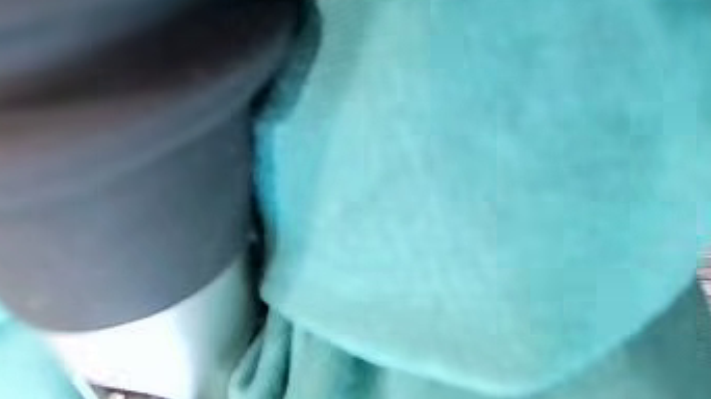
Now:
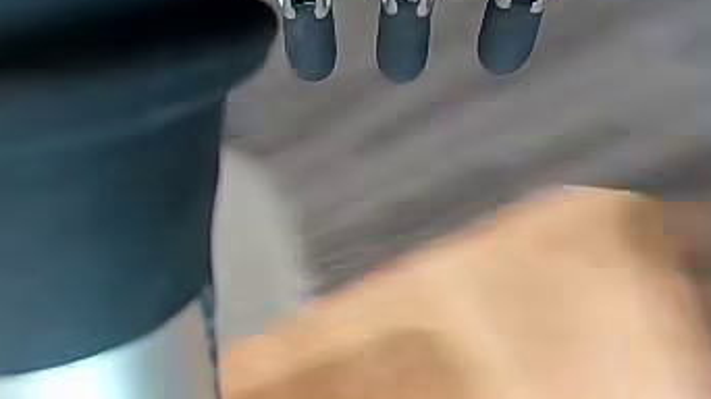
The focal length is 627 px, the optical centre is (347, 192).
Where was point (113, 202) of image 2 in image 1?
on the gripper
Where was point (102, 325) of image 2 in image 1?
on the gripper
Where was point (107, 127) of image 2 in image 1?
on the gripper
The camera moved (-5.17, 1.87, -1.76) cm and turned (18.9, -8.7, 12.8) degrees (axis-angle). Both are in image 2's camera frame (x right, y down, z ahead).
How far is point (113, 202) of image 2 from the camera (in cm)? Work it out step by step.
In image 1: it moves with the camera, so can't triangulate
Depth by eye ~ 6.4 cm
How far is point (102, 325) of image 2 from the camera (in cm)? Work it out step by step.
In image 1: it moves with the camera, so can't triangulate
Depth by eye ~ 7.2 cm
